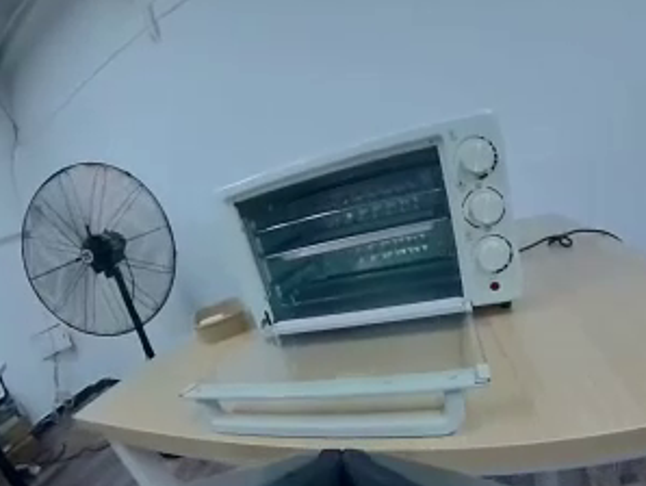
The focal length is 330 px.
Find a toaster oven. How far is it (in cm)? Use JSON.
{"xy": [391, 228], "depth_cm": 47.6}
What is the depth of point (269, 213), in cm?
52.0
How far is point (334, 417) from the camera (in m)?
0.324
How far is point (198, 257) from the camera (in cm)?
161.9
